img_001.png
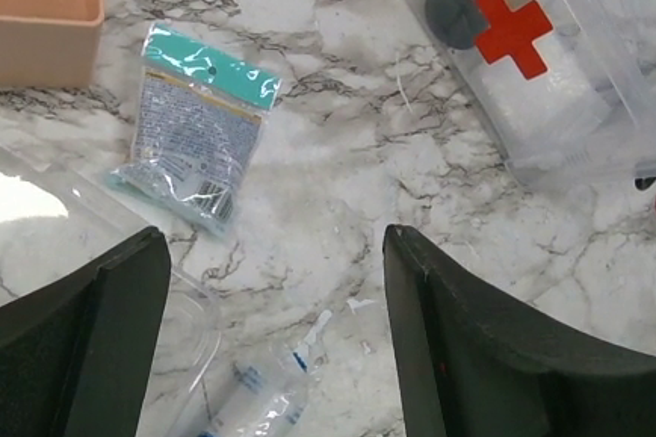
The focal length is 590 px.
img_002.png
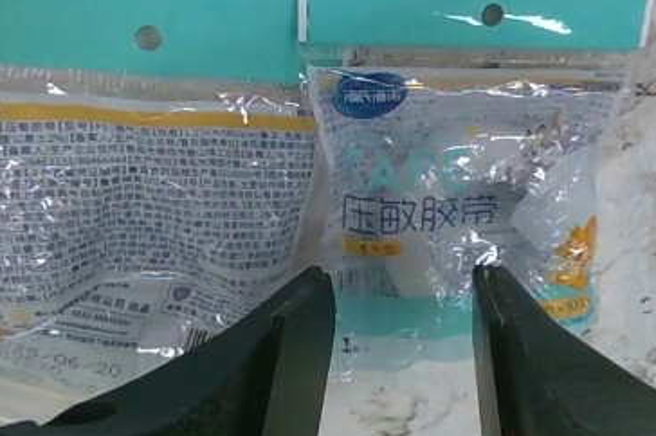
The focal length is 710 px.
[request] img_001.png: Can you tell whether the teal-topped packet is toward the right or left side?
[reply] left
